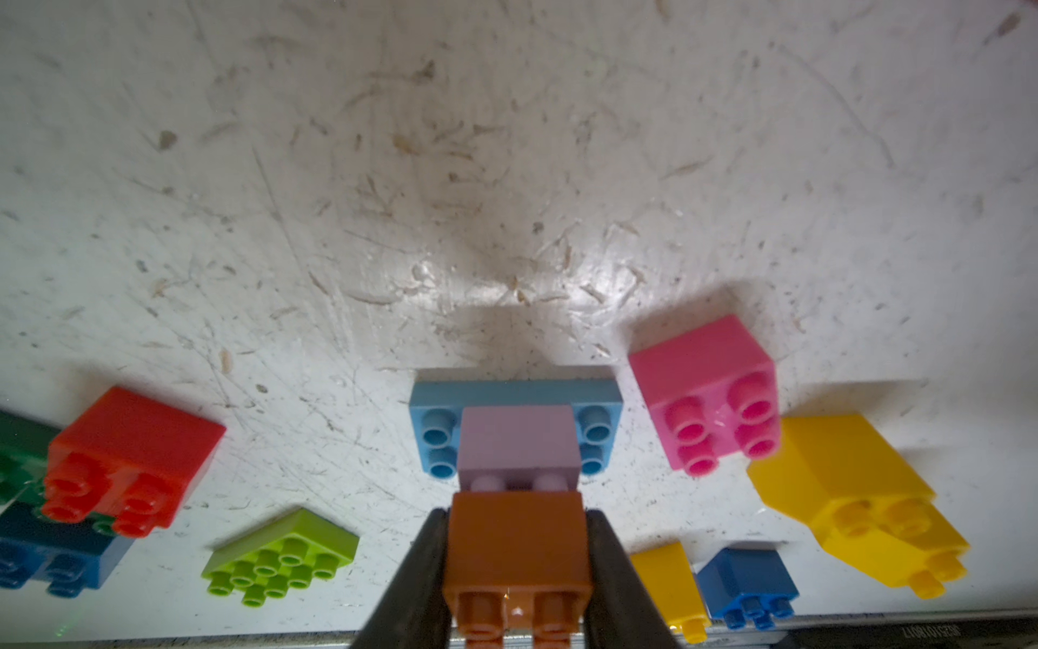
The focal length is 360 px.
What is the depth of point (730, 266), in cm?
9.1
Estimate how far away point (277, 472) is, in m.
0.134
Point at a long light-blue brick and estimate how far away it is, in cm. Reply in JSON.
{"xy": [433, 419], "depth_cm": 10.5}
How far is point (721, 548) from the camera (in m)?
0.181
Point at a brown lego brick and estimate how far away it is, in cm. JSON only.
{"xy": [520, 553], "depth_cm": 7.3}
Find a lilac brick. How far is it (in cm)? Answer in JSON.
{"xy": [517, 444], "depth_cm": 9.3}
